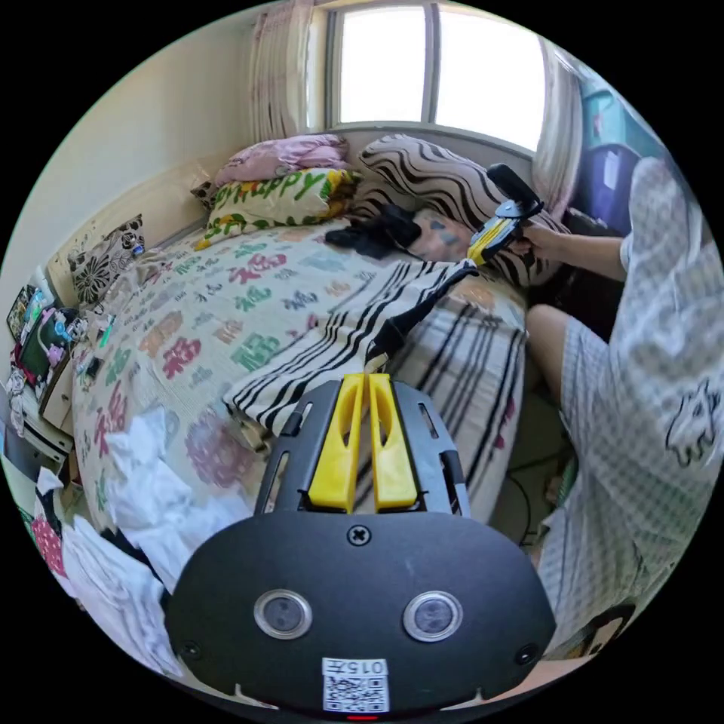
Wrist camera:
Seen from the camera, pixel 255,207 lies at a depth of 84.8 centimeters.
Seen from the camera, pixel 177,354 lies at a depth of 41.7 centimeters.
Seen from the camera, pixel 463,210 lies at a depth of 56.6 centimeters.
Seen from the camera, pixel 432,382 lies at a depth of 37.9 centimeters.
